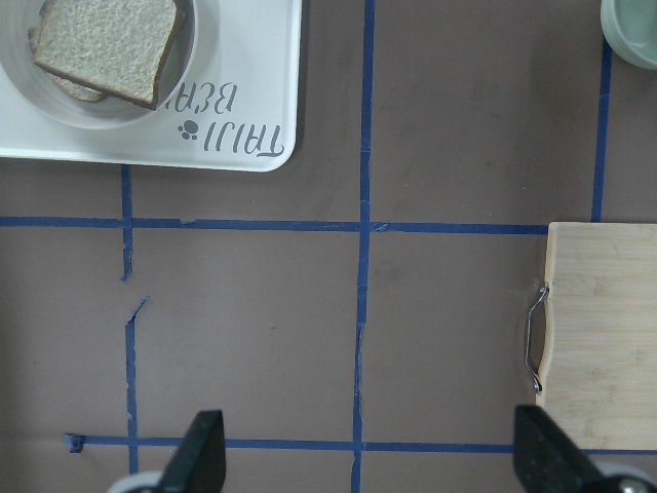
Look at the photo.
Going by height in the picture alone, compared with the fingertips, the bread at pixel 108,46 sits higher.
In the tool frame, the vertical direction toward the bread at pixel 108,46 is up.
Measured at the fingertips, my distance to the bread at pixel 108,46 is 40.7 cm.
